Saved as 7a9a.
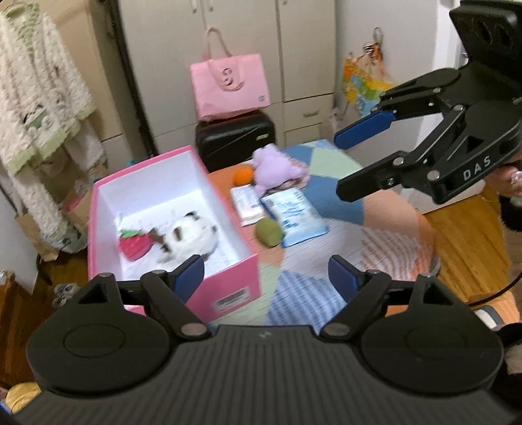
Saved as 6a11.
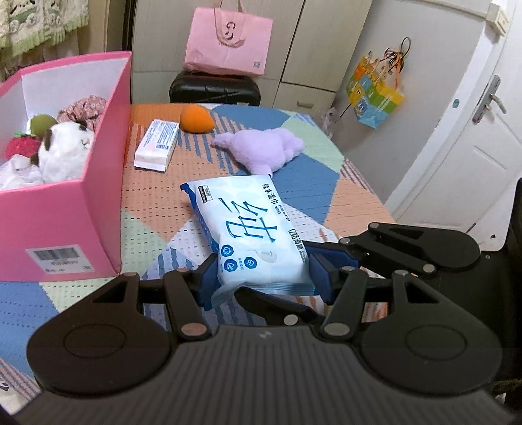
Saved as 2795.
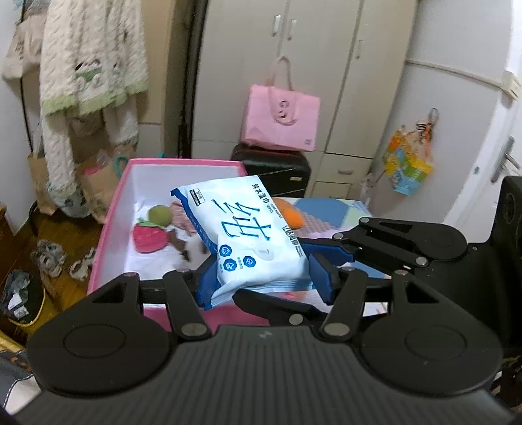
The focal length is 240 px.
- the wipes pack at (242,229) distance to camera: 16.2 cm.
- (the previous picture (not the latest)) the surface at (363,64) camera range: 84.3 cm.
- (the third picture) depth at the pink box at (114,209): 28.1 cm.
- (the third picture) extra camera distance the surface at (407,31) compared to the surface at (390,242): 71.7 cm.
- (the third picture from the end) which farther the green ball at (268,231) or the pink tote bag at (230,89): The pink tote bag.
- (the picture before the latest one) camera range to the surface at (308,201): 29.6 cm.
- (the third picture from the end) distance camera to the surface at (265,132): 103.3 cm.
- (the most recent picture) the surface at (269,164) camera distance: 101.2 cm.
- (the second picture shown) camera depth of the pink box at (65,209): 10.2 cm.
